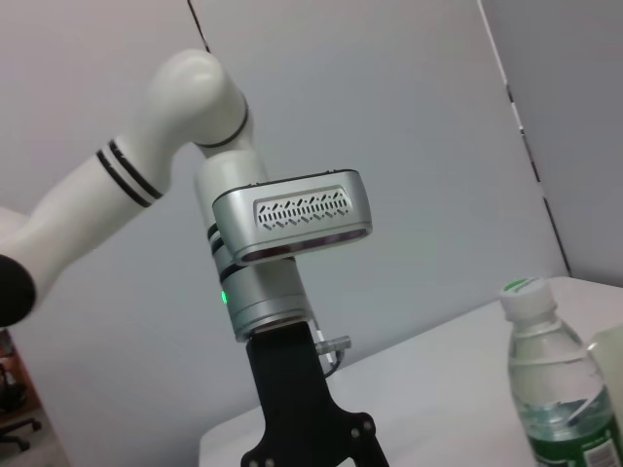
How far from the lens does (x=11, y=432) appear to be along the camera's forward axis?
438.6 centimetres

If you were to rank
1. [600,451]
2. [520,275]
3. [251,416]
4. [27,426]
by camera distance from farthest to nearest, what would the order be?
[27,426] > [520,275] > [251,416] > [600,451]

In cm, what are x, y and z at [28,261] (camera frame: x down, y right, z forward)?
(2.1, -23.0, 47.3)

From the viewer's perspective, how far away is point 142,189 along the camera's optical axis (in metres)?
0.497

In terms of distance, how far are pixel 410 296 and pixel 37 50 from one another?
2.105 feet

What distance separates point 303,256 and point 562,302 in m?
0.373

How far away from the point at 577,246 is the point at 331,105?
0.428 meters

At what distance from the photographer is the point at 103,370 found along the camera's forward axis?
2.796 feet

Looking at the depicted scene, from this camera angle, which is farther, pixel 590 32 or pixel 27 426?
pixel 27 426

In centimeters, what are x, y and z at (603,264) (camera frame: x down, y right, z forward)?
(4.2, 40.8, 85.2)

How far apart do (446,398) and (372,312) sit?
256mm

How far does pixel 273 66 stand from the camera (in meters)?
0.864

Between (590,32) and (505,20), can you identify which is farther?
(505,20)

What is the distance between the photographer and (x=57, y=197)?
1.617ft

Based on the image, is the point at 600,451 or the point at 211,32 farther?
the point at 211,32

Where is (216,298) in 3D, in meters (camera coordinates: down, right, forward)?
(0.093, -0.150, 0.872)

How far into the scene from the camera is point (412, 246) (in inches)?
35.96

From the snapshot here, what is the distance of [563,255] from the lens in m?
0.943

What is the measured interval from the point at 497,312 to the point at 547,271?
0.131 metres

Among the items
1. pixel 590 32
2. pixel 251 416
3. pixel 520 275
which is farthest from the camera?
pixel 520 275

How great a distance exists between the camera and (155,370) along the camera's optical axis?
86.3 cm

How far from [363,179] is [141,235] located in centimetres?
33.7

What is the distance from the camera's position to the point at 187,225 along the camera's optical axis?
33.78 inches
